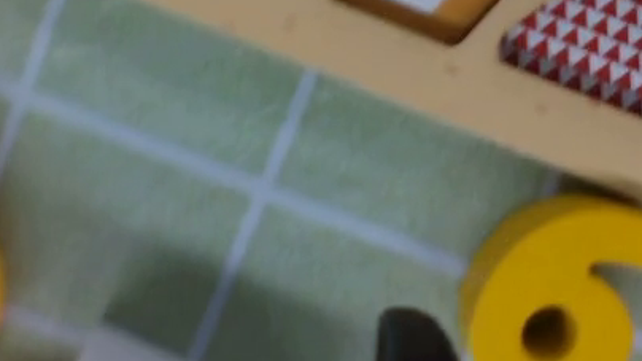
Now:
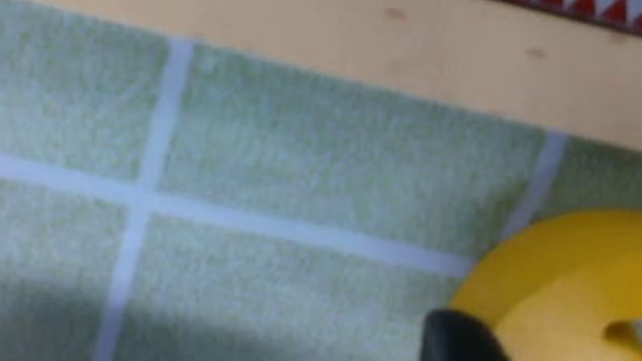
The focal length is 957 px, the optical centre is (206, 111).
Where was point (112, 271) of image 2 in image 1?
[231, 244]
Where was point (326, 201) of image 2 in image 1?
[391, 208]
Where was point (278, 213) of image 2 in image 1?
[357, 213]
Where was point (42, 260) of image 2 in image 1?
[186, 227]
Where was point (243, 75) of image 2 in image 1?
[346, 108]
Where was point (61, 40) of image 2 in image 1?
[230, 68]
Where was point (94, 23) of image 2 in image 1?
[253, 59]
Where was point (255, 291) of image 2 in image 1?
[332, 273]
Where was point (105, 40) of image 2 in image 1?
[258, 72]
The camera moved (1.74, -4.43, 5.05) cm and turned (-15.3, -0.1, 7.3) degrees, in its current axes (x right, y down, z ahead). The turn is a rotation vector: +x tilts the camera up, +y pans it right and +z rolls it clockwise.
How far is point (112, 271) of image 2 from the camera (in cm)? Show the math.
In image 1: (231, 244)
Lens distortion: small
Without the rotation = (231, 244) rotated by (15.3, 0.1, -7.3) degrees = (233, -17)
Shift in y = -17 − 271 = -288 px
Pixels from centre = -17 − 111 = -128 px
Depth = (focal length × move down − pixels from centre × move ahead) / shift = (957 × (-4.43) − (-128) × 5.05) / (-288) = (-4239.51 − (-646.4)) / (-288) = -3593.11 / (-288) = 12.5 cm
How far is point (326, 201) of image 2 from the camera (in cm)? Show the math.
In image 1: (391, 208)
Lens distortion: small
Without the rotation = (391, 208) rotated by (15.3, 0.1, -7.3) degrees = (389, -74)
Shift in y = -74 − 201 = -275 px
Pixels from centre = -74 − 111 = -185 px
Depth = (focal length × move down − pixels from centre × move ahead) / shift = (957 × (-4.43) − (-185) × 5.05) / (-275) = (-4239.51 − (-934.25)) / (-275) = -3305.26 / (-275) = 12.0 cm
